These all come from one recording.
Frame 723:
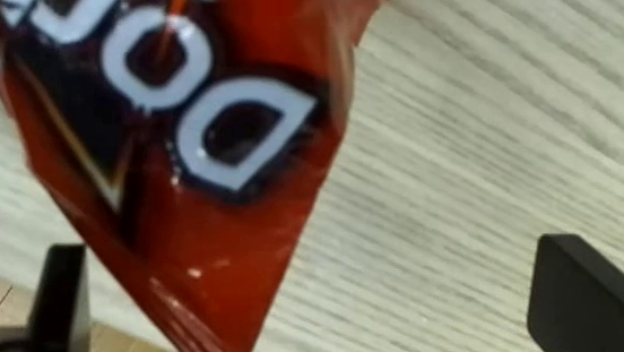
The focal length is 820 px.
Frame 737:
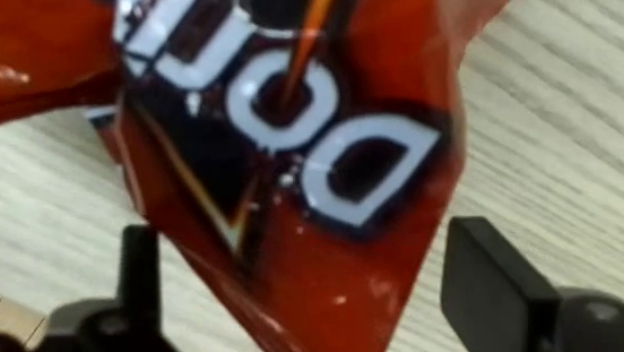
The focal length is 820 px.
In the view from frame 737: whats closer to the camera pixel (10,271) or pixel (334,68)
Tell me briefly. Pixel (334,68), by the look of it.
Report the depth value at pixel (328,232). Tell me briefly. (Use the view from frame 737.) It's about 13.2 centimeters away.
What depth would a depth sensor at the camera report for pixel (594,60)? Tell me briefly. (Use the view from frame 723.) Estimated at 19.5 centimeters.
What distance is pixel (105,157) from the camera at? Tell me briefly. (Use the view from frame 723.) It's 12.5 centimeters away.
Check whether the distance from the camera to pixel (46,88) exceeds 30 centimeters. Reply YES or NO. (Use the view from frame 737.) NO.
